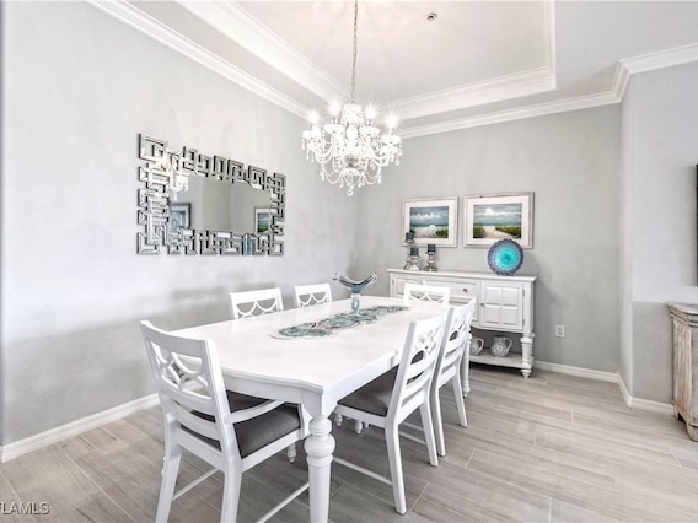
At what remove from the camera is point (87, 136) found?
2.28 metres

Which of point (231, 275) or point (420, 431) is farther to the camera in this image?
point (231, 275)

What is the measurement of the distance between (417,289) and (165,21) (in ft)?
9.18

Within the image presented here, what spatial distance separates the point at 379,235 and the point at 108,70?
3.16 m

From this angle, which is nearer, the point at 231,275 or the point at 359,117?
the point at 359,117

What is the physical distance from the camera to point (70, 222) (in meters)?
2.21

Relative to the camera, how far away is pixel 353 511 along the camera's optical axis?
1.61 metres

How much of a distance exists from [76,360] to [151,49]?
7.07ft

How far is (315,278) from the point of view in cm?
416

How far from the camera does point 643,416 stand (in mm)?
2566

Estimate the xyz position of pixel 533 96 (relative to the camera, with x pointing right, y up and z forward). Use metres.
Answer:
(1.79, 1.60, 3.44)

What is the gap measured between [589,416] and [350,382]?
2.20 meters

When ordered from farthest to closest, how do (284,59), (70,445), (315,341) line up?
(284,59) → (70,445) → (315,341)

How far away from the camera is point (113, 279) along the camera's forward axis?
2419 mm

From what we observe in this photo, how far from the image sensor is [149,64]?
8.47 ft

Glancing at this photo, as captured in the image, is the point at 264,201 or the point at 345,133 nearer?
the point at 345,133

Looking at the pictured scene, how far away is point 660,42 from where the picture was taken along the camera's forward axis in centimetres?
250

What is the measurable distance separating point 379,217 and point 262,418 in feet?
11.6

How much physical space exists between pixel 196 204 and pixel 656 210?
3.53 meters

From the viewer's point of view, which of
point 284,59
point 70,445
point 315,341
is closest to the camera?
point 315,341

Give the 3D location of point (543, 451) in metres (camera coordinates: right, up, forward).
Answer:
(1.15, -1.12, 2.11)

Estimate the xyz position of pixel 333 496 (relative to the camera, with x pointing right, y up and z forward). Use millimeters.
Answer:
(-70, -1111, 1706)

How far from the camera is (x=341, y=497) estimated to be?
1698 mm
